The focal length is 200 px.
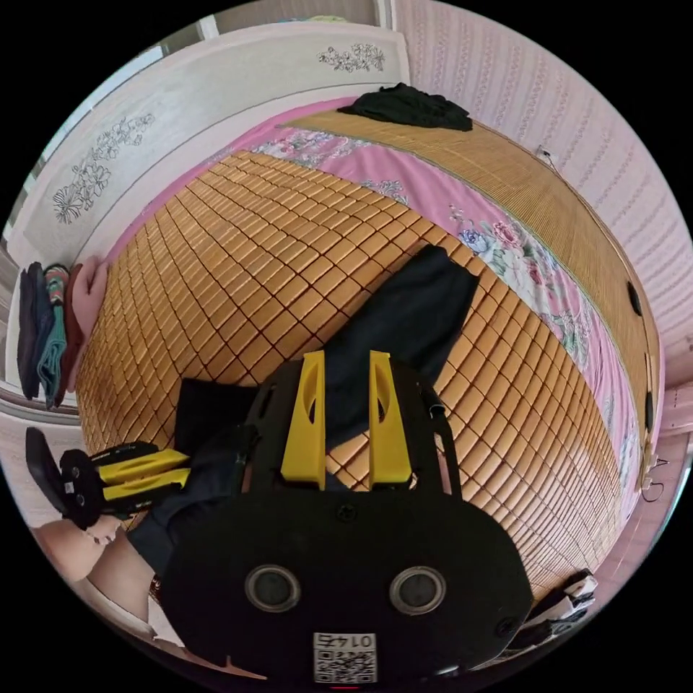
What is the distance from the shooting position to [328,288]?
0.838 ft

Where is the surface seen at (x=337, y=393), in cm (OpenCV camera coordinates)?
(-0.8, 4.4, 22.4)

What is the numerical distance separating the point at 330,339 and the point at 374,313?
0.062 meters

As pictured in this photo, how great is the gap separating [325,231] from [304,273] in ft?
0.279

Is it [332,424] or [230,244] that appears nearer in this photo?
[332,424]

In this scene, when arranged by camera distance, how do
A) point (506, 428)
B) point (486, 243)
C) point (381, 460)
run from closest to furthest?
1. point (381, 460)
2. point (506, 428)
3. point (486, 243)

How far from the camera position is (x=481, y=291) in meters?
0.253

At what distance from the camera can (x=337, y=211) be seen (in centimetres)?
29.4

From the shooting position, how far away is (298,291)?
0.255 m

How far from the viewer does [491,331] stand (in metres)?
0.240

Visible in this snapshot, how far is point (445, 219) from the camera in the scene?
28.5 centimetres

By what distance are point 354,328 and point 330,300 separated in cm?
5.0

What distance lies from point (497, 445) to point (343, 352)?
0.235 metres

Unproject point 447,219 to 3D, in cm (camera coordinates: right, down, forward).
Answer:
(18.1, -23.5, 28.5)

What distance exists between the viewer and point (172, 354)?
0.247 metres

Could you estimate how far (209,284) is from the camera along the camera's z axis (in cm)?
27.1

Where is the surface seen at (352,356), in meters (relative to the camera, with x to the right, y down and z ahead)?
(0.009, 0.004, 0.231)

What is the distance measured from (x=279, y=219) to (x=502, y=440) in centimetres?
48.4

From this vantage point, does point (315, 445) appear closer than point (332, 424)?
Yes

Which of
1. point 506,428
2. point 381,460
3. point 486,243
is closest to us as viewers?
point 381,460

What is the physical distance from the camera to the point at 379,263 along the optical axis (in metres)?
0.263

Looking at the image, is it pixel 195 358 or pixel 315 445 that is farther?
pixel 195 358

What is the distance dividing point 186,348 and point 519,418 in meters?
0.486
